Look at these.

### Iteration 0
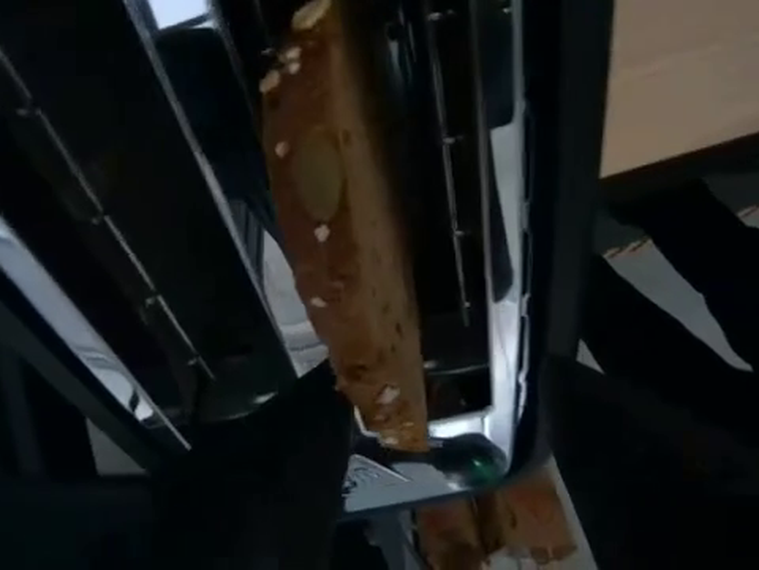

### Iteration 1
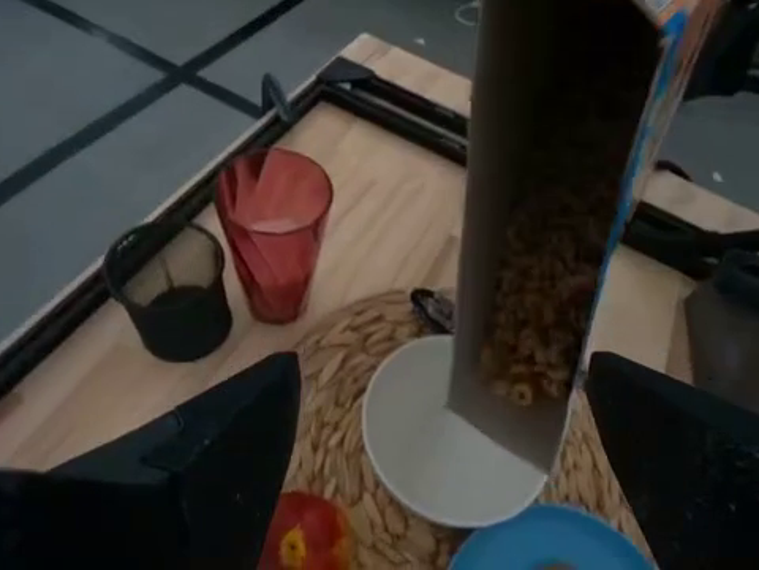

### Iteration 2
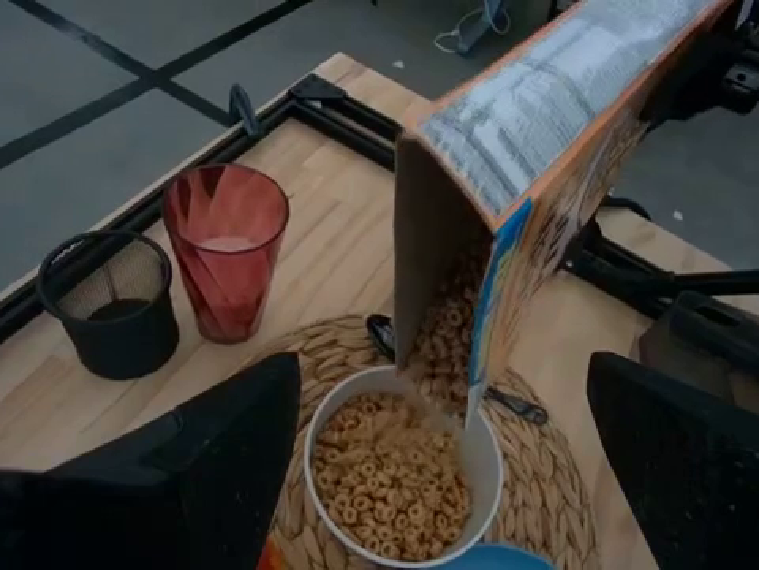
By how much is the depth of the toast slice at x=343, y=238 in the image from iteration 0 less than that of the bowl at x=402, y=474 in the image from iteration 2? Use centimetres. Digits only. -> 32.1
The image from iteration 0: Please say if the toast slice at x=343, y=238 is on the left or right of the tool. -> left
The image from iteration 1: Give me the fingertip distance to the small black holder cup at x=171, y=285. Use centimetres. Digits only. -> 44.4
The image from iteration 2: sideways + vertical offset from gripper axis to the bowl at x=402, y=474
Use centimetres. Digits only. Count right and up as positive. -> [-1.5, -21.3]
